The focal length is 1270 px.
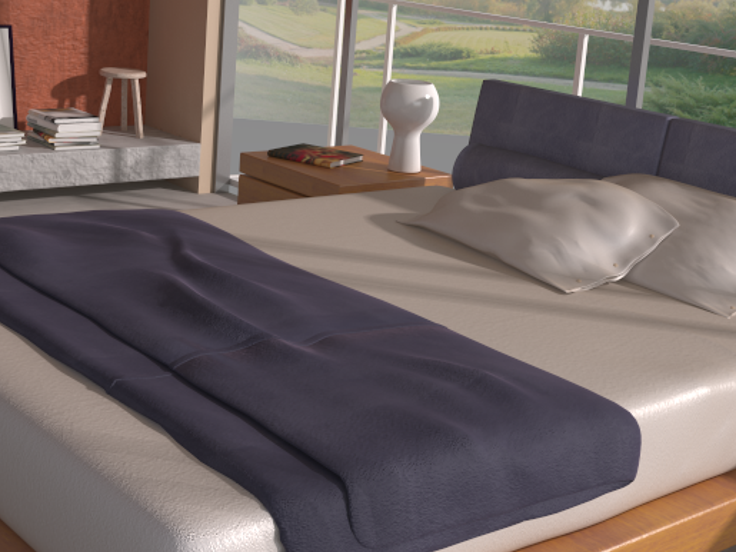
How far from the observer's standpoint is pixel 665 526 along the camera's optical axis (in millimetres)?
2680

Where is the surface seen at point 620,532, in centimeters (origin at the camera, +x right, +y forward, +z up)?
(52, 263, -52)

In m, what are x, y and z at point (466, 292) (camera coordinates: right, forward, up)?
(0.26, 3.29, -0.04)

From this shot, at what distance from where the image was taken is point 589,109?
165 inches

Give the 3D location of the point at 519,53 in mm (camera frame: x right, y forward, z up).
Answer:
(2813, 23283, 4124)

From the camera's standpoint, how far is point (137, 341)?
2659 mm

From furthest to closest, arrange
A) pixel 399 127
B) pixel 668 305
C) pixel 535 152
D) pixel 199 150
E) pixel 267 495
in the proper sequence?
pixel 199 150
pixel 399 127
pixel 535 152
pixel 668 305
pixel 267 495

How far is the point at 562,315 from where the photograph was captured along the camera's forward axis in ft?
10.4

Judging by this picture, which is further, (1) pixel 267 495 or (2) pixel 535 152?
(2) pixel 535 152

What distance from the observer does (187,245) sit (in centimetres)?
338

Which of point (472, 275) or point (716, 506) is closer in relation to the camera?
point (716, 506)

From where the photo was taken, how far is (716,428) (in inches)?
111

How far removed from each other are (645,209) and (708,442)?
0.95 m

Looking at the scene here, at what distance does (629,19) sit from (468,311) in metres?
21.1

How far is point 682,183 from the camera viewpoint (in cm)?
377

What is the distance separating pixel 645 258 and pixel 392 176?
1413 millimetres

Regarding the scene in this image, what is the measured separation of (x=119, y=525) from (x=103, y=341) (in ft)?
2.25

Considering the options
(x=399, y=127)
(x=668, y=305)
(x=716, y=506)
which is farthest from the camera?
(x=399, y=127)

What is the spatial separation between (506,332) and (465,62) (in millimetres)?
20803

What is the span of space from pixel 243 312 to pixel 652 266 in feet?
3.99

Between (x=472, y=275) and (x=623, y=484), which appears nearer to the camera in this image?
(x=623, y=484)

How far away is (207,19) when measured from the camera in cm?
647

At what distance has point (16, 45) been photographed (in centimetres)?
646
